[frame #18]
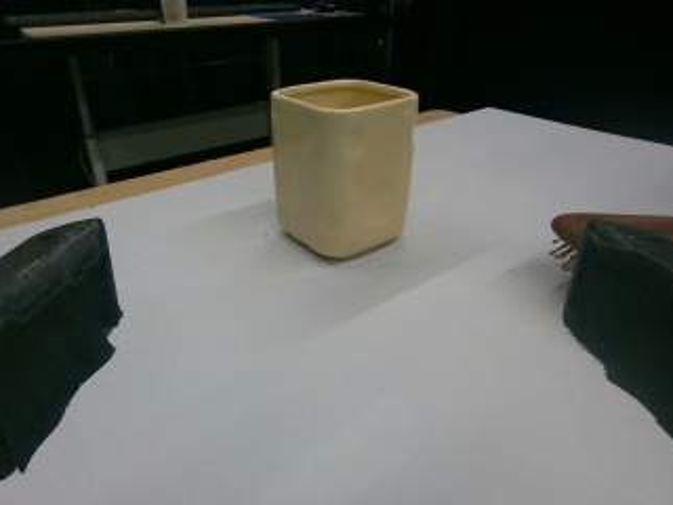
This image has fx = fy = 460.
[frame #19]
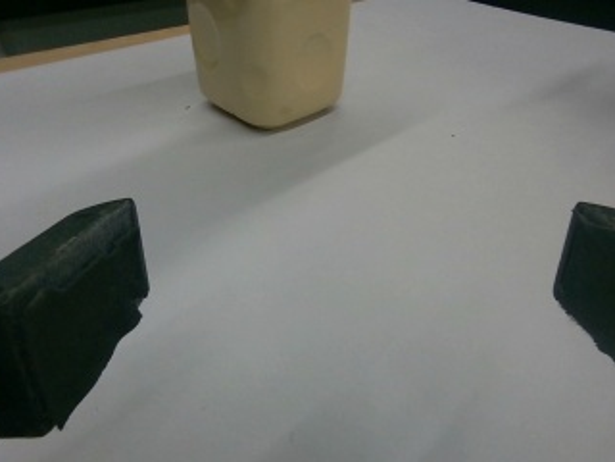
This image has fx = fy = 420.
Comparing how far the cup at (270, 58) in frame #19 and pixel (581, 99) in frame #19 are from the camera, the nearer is the cup at (270, 58) in frame #19.
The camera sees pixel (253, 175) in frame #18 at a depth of 49 cm.
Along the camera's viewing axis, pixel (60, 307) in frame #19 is 6 cm out.
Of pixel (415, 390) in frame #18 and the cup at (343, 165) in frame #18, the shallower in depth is pixel (415, 390) in frame #18.
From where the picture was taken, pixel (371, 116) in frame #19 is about 30 cm away.
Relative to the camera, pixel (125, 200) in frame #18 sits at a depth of 42 cm.
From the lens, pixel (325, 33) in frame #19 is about 25 cm away.
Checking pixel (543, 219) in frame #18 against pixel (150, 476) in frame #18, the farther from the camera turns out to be pixel (543, 219) in frame #18.
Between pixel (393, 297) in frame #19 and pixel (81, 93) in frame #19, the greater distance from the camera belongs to pixel (81, 93) in frame #19.
